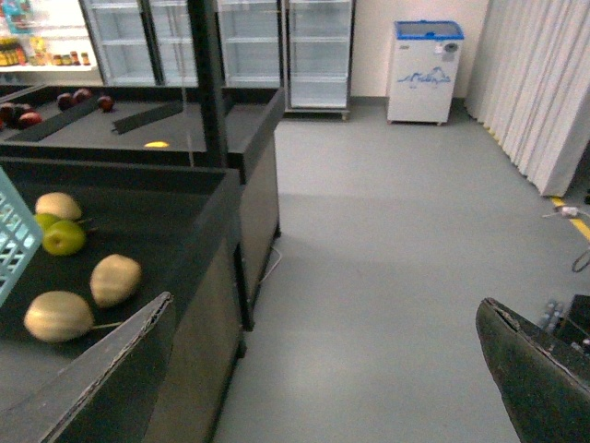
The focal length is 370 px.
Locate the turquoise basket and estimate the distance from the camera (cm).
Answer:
[9,250], 58.3 cm

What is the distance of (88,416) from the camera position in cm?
6.5

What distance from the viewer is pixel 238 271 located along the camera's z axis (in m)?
1.199

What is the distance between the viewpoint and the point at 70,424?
0.199 feet

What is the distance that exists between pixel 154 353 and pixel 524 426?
86 mm

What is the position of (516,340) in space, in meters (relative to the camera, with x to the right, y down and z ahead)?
(0.051, 0.026, 0.083)

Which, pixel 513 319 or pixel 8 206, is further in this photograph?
pixel 8 206

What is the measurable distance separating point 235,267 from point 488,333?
112.9cm

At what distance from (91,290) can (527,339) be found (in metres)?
0.702

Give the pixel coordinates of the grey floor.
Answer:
(387, 258)

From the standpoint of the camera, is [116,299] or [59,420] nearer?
[59,420]

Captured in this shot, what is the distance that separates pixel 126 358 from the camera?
0.075m

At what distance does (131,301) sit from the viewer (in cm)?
65.9

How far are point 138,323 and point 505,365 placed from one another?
0.286 ft

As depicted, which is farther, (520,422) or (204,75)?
(204,75)

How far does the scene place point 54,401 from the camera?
6.3 centimetres

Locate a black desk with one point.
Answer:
[185,218]

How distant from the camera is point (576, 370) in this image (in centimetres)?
7.1

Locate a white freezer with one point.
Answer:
[422,72]

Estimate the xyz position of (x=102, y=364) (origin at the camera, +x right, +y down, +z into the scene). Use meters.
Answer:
(-0.038, 0.027, 0.071)

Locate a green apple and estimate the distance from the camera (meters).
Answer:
[64,238], 0.739 meters

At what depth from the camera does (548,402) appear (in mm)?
75
